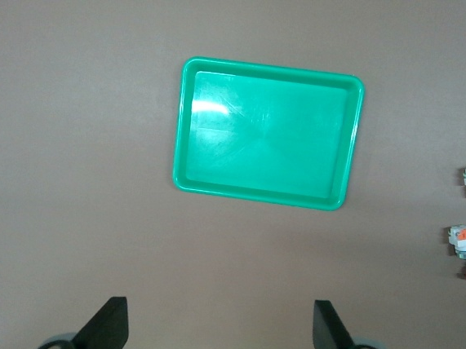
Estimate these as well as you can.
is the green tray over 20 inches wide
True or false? false
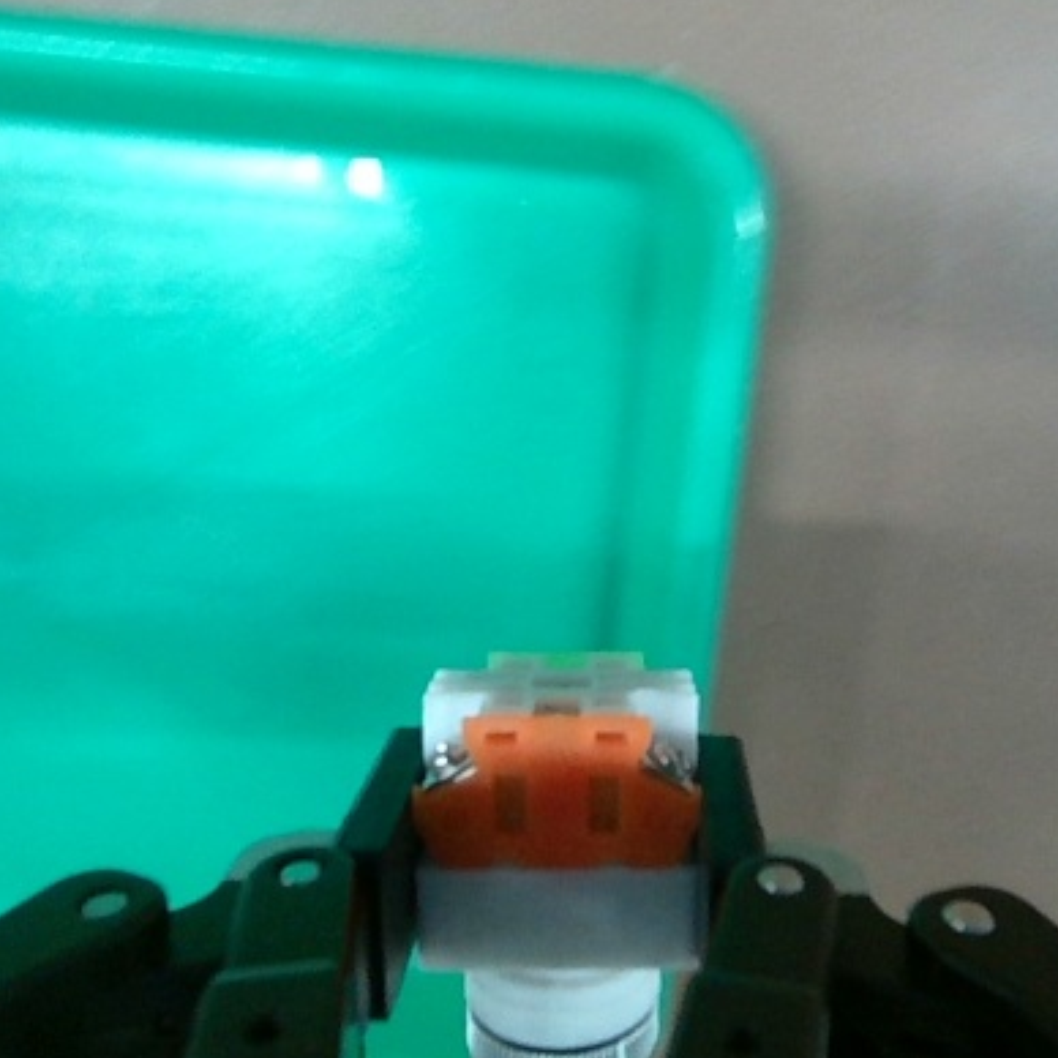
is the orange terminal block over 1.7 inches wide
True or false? false
